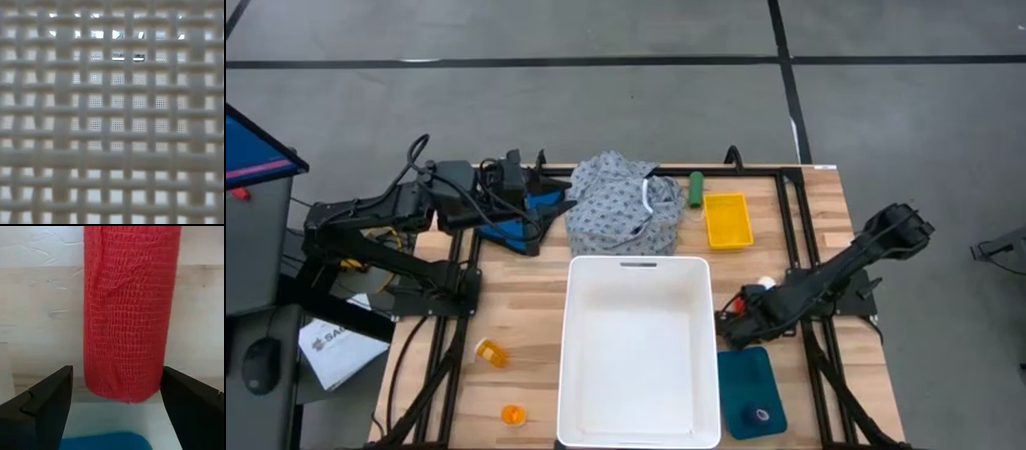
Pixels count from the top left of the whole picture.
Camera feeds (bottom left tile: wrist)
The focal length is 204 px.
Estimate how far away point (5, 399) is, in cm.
13.8
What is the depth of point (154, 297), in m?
0.083
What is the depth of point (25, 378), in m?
0.133
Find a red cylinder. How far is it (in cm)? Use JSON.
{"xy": [131, 307], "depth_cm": 8.3}
